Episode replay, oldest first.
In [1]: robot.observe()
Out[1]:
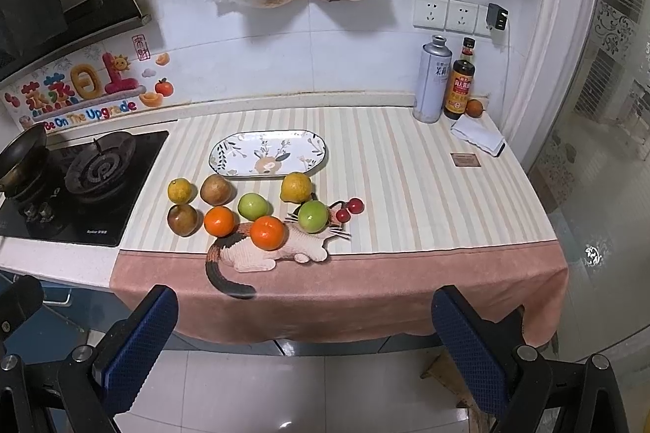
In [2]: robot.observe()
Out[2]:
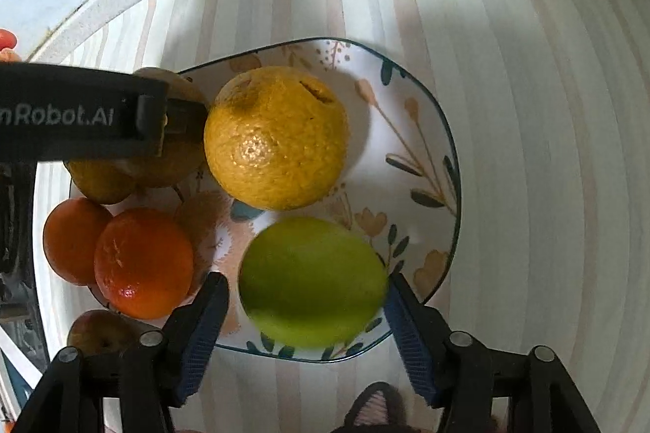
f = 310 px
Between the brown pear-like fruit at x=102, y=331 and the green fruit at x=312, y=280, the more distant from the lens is the brown pear-like fruit.
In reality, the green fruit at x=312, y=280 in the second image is 0.052 metres wide.
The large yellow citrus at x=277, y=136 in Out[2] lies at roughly 0.099 metres from the camera.
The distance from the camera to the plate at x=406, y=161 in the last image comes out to 0.134 metres.
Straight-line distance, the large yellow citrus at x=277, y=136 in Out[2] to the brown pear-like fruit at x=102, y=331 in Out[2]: 0.191 metres.
